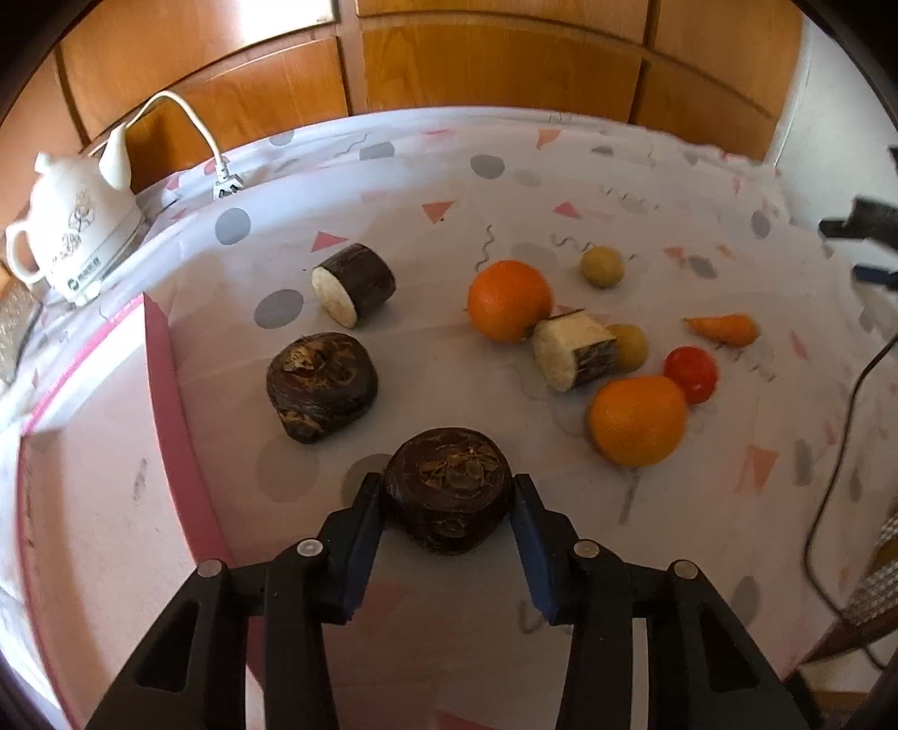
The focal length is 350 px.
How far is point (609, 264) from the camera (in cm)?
17.6
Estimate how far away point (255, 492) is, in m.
0.123
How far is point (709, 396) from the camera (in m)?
0.135
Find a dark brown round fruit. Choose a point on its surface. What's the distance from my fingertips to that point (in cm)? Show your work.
Where the fingertips would meet: pixel (445, 481), depth ~ 13.1 cm
Dark brown round fruit: pixel (447, 480), depth ~ 10.5 cm
Forward = object depth - fingertip depth = 10.5 - 13.1 = -2.6 cm
Right of the fingertips ~ 0.1 cm
Down from the fingertips ~ -0.7 cm
Distance = sqrt(forward**2 + right**2 + down**2) = sqrt((-2.6)**2 + 0.1**2 + (-0.7)**2) = 2.7 cm
